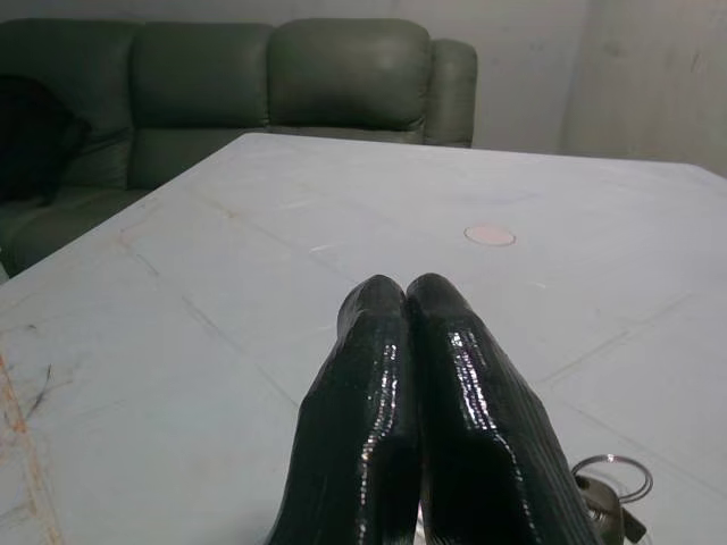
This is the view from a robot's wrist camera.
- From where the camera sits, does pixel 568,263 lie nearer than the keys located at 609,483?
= no
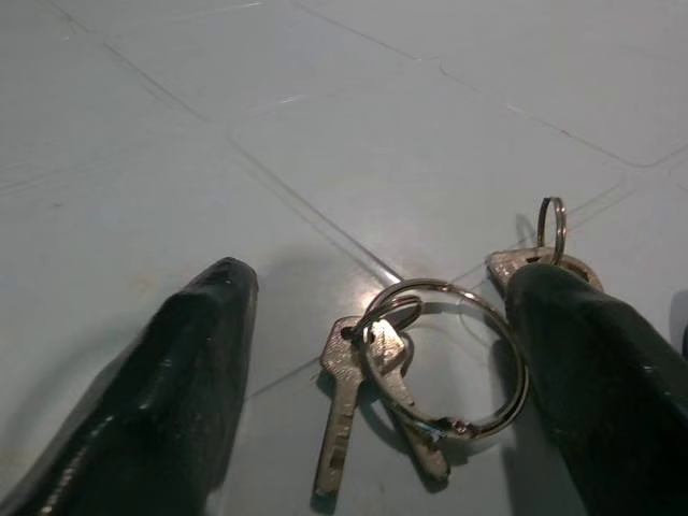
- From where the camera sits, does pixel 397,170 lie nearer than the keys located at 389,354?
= no
